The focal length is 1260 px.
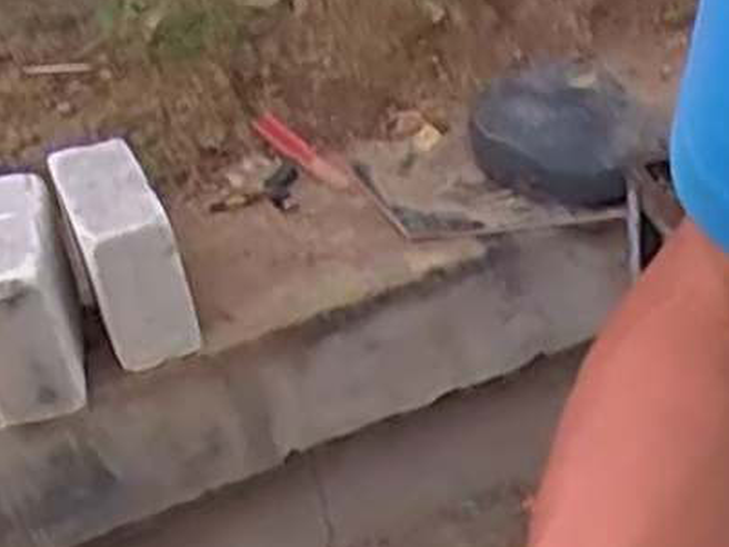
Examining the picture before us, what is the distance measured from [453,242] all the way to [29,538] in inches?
25.01

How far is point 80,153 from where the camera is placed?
1.548 m

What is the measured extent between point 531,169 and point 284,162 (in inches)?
14.63

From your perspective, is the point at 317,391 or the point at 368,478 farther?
the point at 368,478

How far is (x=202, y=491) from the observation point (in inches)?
64.66

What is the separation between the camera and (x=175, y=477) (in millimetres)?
1606

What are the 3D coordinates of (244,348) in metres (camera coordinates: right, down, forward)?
(-0.149, 0.093, 1.587)

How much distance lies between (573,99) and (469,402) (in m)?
0.514

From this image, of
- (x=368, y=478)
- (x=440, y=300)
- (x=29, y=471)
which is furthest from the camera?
(x=368, y=478)

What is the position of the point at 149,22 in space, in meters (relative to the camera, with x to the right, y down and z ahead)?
(-0.342, -0.401, 2.025)

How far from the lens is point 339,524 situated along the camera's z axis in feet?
6.067

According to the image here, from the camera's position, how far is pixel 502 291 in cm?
169.9

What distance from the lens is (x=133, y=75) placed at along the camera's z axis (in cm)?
190.7

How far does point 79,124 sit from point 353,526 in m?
0.713

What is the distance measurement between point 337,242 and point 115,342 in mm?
362

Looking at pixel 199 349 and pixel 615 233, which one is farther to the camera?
pixel 615 233

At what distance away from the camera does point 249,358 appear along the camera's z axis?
62.66 inches

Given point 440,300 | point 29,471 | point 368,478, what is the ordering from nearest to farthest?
point 29,471 → point 440,300 → point 368,478

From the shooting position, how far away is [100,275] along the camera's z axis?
144.6cm

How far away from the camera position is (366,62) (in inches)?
76.31

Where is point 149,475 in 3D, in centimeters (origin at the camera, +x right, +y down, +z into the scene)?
(-26.6, 25.1, 159.0)

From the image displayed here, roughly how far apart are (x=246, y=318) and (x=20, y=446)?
308 millimetres

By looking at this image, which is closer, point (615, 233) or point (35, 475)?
point (35, 475)
